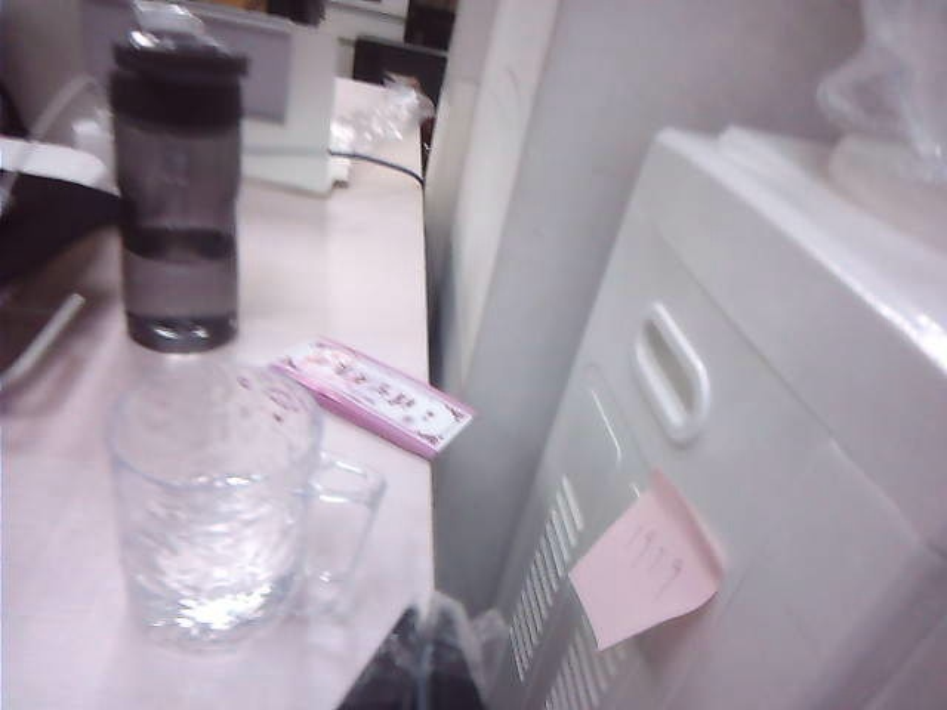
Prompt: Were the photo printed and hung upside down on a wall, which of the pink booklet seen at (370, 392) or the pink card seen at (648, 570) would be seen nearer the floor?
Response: The pink booklet.

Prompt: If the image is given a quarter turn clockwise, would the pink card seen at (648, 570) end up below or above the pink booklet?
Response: Below.

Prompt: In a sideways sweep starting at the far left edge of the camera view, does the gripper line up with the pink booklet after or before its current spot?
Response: Before.

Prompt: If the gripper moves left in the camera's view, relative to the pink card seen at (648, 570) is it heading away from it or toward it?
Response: Away from it.

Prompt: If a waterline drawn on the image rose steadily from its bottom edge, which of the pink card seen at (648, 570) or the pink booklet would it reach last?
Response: The pink booklet.

